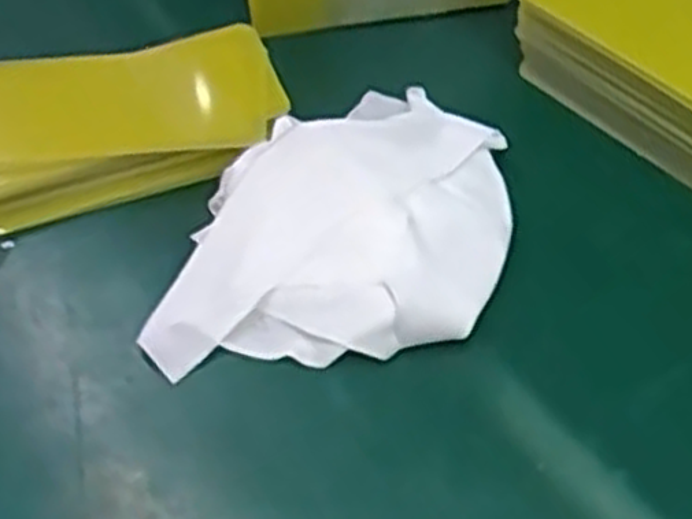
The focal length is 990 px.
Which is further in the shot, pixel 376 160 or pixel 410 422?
pixel 376 160

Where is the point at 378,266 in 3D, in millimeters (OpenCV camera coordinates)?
(13, 2, 382)

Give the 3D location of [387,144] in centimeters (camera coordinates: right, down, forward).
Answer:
(1.8, -5.0, 43.0)

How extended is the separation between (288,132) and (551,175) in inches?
4.66

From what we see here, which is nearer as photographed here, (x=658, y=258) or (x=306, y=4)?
(x=658, y=258)

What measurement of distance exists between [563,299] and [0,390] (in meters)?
0.215

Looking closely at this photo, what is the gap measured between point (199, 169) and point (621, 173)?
190 millimetres

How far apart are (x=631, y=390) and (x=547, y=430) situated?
0.037m

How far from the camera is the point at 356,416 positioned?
366mm

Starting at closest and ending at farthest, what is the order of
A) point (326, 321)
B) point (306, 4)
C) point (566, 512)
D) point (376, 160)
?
point (566, 512)
point (326, 321)
point (376, 160)
point (306, 4)

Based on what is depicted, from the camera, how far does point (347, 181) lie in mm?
407

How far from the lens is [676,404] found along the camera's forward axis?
358mm

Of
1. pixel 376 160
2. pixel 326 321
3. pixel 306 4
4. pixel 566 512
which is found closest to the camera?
pixel 566 512

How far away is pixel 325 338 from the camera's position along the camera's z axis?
0.380 meters

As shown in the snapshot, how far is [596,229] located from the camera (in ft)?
1.361

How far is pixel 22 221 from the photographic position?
43.7 cm

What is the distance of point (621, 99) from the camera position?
0.425 metres

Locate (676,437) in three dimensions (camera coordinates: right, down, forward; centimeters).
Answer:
(11.7, 6.3, 35.0)

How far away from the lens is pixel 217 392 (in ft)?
1.246

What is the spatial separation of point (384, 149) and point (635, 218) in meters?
0.113

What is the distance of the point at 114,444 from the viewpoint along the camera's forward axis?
369mm

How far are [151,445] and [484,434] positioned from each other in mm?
119

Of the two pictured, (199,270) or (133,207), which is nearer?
(199,270)
